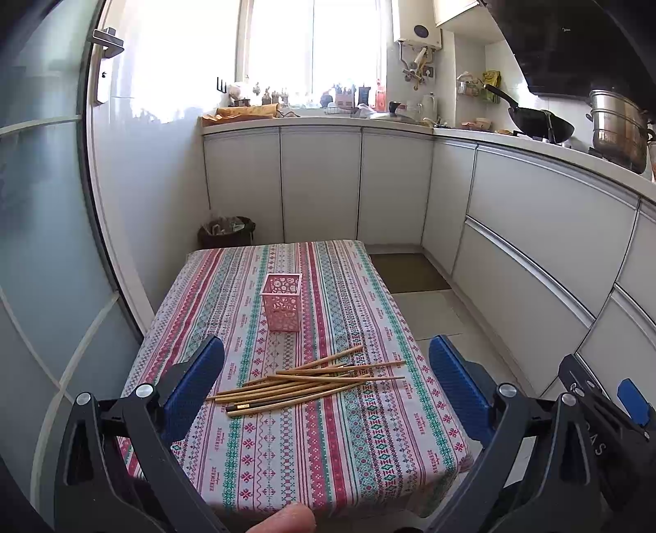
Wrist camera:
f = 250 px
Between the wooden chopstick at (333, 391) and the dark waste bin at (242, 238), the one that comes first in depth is the wooden chopstick.
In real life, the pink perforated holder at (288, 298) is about 12.3 centimetres long.
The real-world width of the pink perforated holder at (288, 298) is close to 7.4 centimetres.
